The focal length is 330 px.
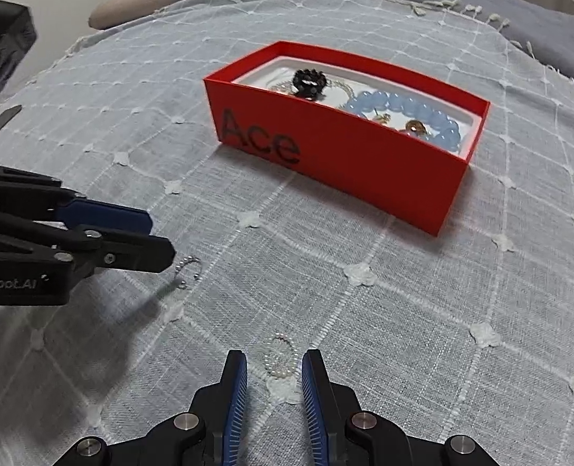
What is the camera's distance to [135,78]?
39.0 cm

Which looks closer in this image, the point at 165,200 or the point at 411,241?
the point at 411,241

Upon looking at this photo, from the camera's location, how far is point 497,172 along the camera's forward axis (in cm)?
21.7

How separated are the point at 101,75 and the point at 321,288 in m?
0.532

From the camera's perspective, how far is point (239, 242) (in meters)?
0.185

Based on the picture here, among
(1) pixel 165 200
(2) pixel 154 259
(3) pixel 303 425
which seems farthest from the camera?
(1) pixel 165 200

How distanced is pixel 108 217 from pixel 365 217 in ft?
0.484

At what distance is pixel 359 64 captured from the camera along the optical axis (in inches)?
8.85

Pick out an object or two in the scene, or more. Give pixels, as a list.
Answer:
- small pearl ring (279,356)
- blue bead bracelet (410,114)
- grey pillow (537,21)
- small silver bead ring (186,269)

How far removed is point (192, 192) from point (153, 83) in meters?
0.248

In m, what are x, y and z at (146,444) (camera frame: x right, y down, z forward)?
(-0.035, 0.051, 0.062)

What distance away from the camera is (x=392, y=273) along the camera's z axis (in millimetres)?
164

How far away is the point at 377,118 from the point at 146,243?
153 millimetres

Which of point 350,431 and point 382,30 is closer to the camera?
point 350,431

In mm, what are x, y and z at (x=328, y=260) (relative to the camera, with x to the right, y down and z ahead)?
(22, 15, 173)

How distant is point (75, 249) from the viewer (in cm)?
10.7

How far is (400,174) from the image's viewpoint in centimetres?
16.7

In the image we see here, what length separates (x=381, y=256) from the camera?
172 millimetres
